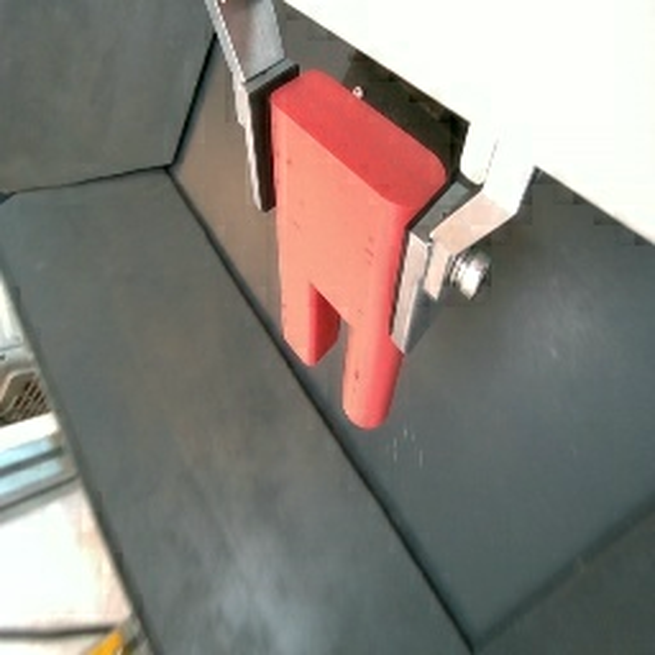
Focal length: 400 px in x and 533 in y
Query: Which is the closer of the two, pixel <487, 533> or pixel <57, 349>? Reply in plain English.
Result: Pixel <487, 533> and pixel <57, 349> differ in depth, and the closer of them is pixel <487, 533>.
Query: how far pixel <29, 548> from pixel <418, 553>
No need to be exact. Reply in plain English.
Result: Taking depth into account, pixel <29, 548> and pixel <418, 553> are 39 centimetres apart.
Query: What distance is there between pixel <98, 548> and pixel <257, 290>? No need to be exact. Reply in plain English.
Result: The Euclidean distance from pixel <98, 548> to pixel <257, 290> measures 27 centimetres.
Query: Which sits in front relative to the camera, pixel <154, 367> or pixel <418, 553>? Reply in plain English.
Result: Comparing how far pixel <154, 367> and pixel <418, 553> are from the camera, the nearer is pixel <418, 553>.
